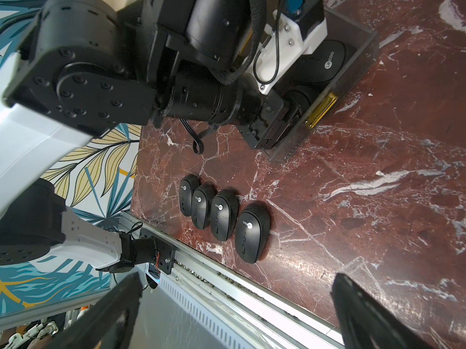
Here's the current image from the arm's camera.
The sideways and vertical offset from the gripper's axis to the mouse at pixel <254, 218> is 0.031 metres right and 0.129 metres down.
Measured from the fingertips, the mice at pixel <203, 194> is 0.341 metres away.
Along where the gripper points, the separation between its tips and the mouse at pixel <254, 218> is 0.204 metres.
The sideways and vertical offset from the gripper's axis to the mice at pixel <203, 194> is 0.070 metres left and 0.145 metres down.
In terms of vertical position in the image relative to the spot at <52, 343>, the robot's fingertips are further up.
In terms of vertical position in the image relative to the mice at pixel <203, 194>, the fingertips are further down.
